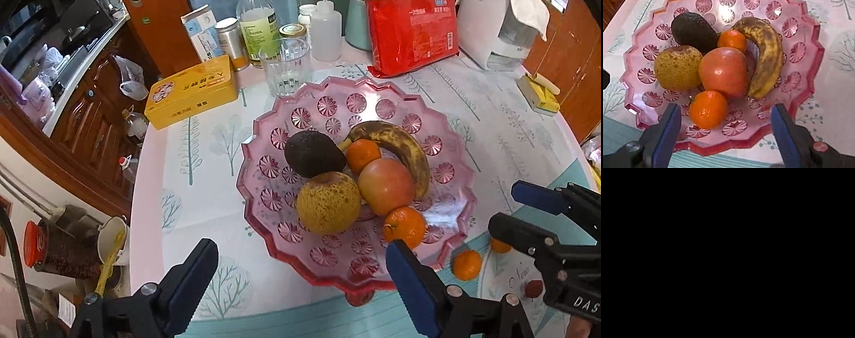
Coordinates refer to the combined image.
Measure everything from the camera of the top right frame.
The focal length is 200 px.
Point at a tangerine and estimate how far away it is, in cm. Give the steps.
Location: (708, 108)
Edge pixels: (698, 127), (719, 92)
Span in pixels = √((719 - 698)² + (127 - 92)²) = 41 px
True span ≈ 4.5 cm
Depth = focal length · true span / span in pixels = 200 · 4.5 / 41 = 22.0 cm
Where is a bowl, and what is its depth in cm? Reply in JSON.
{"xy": [790, 28], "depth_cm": 26.7}
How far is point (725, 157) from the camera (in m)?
0.235
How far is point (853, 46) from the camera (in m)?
0.273
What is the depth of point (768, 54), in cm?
24.5
